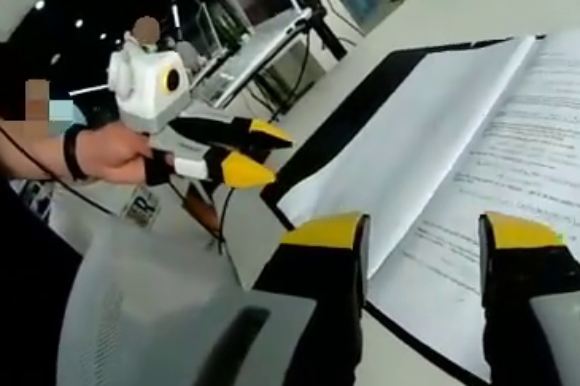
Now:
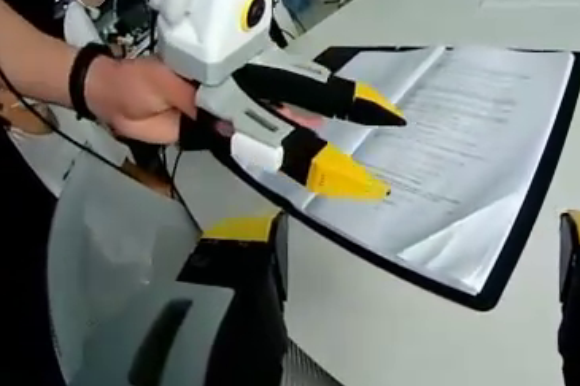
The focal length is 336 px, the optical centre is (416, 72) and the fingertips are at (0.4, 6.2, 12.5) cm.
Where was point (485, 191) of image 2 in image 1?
out of view
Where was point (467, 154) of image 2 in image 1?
out of view
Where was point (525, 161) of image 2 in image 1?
out of view
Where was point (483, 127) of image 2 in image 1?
out of view
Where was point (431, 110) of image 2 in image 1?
[532, 136]
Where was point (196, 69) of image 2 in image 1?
[143, 124]
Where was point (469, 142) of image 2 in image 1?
out of view
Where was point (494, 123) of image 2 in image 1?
out of view
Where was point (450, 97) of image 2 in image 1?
[556, 113]
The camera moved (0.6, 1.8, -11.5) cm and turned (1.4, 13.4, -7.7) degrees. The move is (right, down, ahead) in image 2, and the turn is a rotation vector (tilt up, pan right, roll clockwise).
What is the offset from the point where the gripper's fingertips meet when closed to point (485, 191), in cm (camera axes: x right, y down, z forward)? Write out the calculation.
In image 1: out of view, so can't triangulate
Estimated depth ≈ 25.2 cm
Right of the camera ≈ 5.5 cm
Down from the camera ≈ 9.5 cm
Offset = (right, down, depth) − fingertips = (5.5, 9.5, 25.2) − (0.4, 6.2, 12.5) = (5.1, 3.3, 12.7) cm
Is that point where the fingertips would close? no
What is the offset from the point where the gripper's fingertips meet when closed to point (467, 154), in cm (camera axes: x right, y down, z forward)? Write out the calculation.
In image 1: out of view, so can't triangulate
Estimated depth ≈ 29.5 cm
Right of the camera ≈ 4.6 cm
Down from the camera ≈ 7.4 cm
Offset = (right, down, depth) − fingertips = (4.6, 7.4, 29.5) − (0.4, 6.2, 12.5) = (4.2, 1.2, 17.0) cm
Is that point where the fingertips would close? no
